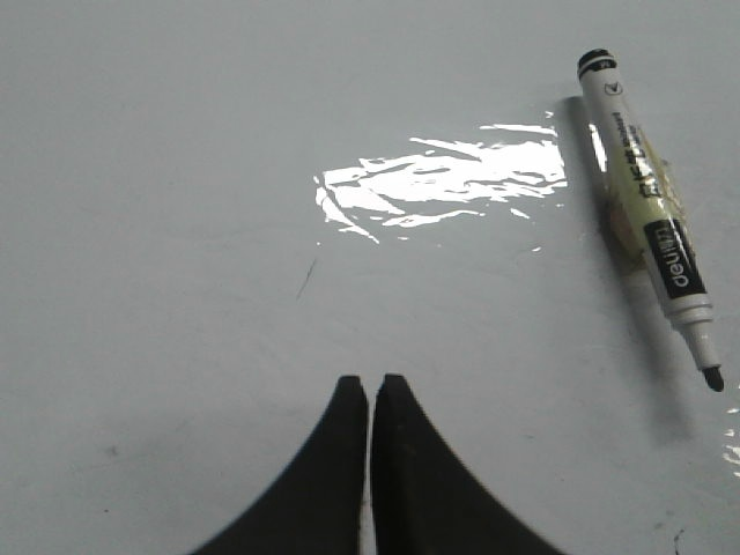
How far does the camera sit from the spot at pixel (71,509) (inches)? It's 7.2 inches away.
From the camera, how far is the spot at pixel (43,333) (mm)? Roughly 204 millimeters.
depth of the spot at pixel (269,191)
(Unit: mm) Depth: 229 millimeters.
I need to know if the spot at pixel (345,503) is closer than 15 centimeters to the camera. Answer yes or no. yes
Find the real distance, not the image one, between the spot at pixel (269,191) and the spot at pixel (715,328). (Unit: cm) It's about 17.8 centimeters.
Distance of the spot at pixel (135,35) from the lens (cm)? The depth is 25.3 centimeters.
